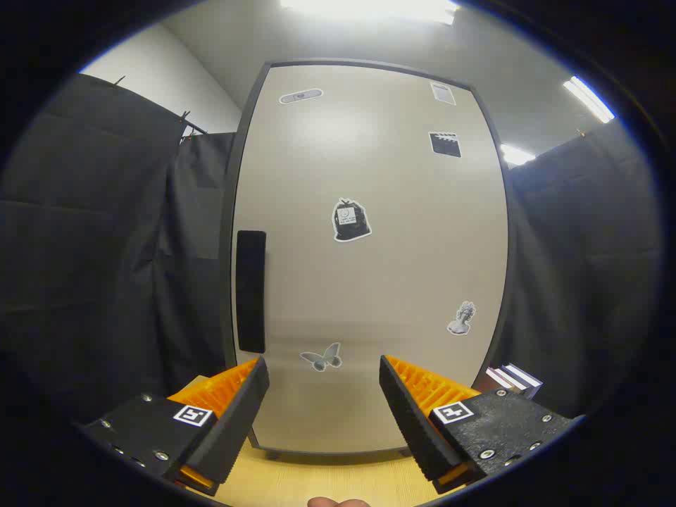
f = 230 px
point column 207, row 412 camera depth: 5.8 centimeters
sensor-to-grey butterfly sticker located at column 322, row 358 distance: 25.3 centimeters
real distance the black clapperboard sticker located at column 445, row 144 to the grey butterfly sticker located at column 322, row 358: 35.0 centimeters
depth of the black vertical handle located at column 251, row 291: 22.1 centimeters
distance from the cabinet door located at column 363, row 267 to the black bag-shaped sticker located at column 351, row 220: 6.0 centimeters
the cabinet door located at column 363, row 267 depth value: 25.0 centimeters
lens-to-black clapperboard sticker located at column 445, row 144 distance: 25.0 centimeters
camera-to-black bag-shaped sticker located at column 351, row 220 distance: 24.9 centimeters
